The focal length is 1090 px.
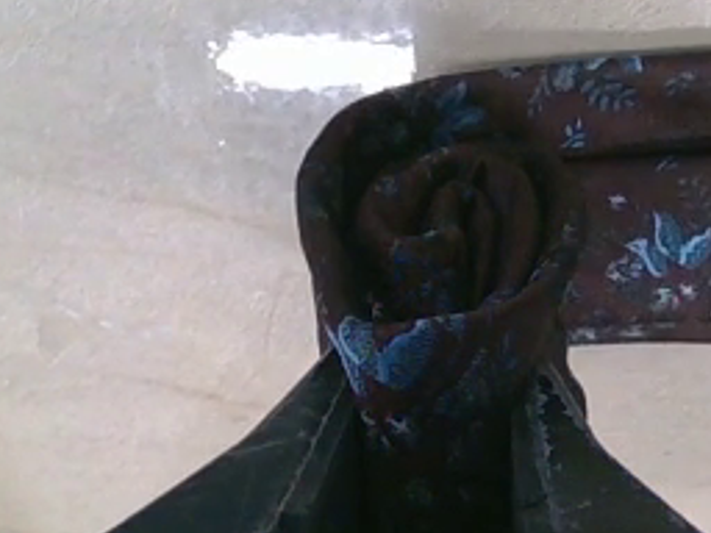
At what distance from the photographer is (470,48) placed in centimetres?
19.3

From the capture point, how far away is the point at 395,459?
119 millimetres

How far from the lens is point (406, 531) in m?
0.122

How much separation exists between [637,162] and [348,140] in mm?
54

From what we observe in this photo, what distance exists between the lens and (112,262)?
0.233 meters

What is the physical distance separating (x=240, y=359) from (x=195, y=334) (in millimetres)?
11

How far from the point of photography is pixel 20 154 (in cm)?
22.6

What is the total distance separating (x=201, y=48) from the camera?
0.206 meters

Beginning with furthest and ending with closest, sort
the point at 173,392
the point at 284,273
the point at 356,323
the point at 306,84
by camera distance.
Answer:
the point at 173,392 > the point at 284,273 > the point at 306,84 > the point at 356,323

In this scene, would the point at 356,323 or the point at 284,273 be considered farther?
the point at 284,273

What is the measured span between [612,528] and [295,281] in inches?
5.59

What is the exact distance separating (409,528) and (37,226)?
13.7 centimetres

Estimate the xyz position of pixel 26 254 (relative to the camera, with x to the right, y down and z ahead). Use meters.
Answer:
(-0.068, -0.003, 0.237)

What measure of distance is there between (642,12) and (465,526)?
0.101 m

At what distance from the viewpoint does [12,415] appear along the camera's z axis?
25.8 centimetres

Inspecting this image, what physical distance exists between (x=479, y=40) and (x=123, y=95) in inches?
2.77

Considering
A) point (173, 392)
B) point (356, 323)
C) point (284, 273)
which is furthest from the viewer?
point (173, 392)

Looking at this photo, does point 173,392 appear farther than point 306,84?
Yes

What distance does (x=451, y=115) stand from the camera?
0.174 meters

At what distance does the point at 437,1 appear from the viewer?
0.190m

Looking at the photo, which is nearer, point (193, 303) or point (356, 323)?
point (356, 323)

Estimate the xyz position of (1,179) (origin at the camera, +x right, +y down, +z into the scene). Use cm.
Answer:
(-7.1, -1.8, 23.0)

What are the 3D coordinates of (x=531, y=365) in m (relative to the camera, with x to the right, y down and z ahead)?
(0.020, 0.011, 0.124)
